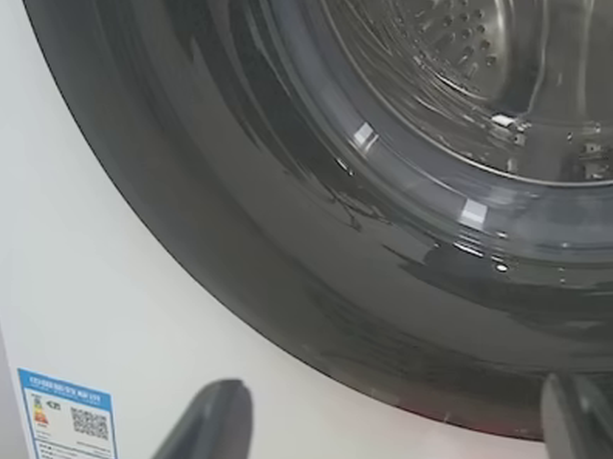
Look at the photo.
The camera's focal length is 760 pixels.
Quick sanity check: the surface at <180, 238> more than 600 mm out from the camera? Format: JSON
Answer: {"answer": false}
is the washing machine door at pixel <133, 79> closer than 600 mm to the camera
Format: JSON
Answer: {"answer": true}
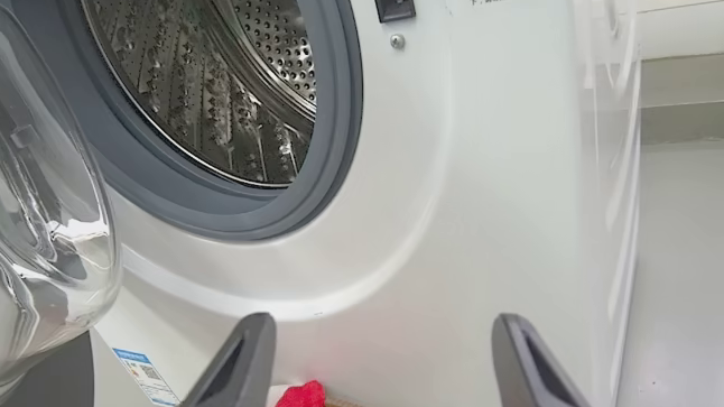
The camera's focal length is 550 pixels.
Quick sanity check: the surface at <114, 372> more than 700 mm out from the camera? Format: JSON
Answer: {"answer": true}
is the surface at <168, 45> closer than 800 mm to the camera
Format: JSON
Answer: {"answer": true}
